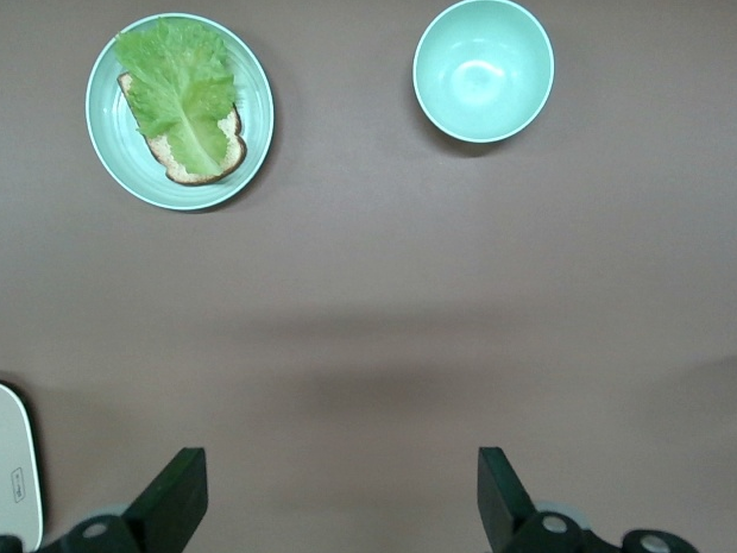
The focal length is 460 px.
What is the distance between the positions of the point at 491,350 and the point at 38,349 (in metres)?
0.538

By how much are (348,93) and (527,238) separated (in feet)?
0.827

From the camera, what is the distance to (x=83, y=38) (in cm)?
50.3

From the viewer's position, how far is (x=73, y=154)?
519 mm

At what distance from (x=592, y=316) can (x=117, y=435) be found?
23.02 inches

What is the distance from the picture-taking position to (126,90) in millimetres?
488

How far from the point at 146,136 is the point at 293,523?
48.4cm

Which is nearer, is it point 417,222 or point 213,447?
point 417,222

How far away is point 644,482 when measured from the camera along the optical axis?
54.3cm

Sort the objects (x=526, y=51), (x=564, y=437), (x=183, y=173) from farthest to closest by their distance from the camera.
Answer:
(x=564, y=437) → (x=183, y=173) → (x=526, y=51)

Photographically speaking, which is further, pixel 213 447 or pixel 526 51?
pixel 213 447

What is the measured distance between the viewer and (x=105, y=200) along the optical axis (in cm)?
52.4

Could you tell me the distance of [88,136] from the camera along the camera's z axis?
0.516 meters

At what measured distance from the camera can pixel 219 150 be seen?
0.481m

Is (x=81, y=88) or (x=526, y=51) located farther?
(x=81, y=88)

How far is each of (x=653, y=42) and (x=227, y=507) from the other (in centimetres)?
71.9

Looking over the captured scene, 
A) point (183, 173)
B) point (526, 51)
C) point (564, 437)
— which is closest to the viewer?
point (526, 51)

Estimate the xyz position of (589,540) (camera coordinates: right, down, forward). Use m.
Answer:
(0.049, 0.058, 0.100)

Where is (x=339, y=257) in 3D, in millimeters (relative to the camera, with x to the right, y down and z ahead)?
(-33, -21, 522)

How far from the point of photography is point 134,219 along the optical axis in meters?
0.525

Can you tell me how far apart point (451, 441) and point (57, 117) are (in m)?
0.582

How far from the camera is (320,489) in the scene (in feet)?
1.833

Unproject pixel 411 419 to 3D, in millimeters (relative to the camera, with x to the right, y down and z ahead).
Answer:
(51, 169, 543)
